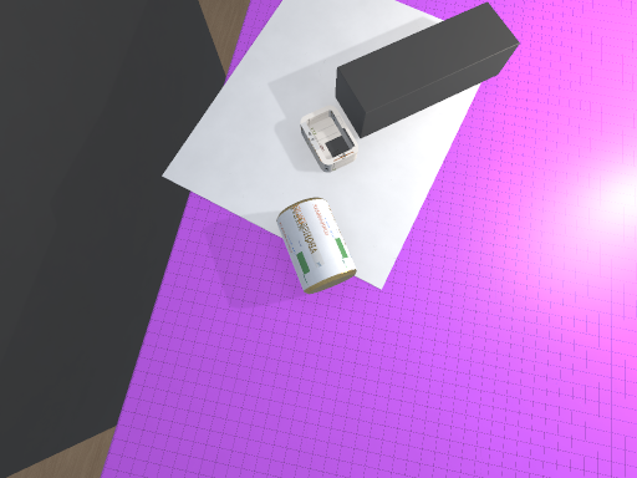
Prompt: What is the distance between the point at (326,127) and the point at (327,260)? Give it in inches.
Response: 9 inches

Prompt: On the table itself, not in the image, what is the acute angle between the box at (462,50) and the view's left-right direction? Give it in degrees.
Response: 27°

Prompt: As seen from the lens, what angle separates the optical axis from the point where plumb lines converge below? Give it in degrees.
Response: 14°

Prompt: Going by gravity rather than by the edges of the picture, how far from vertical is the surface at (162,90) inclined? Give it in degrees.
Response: 0°

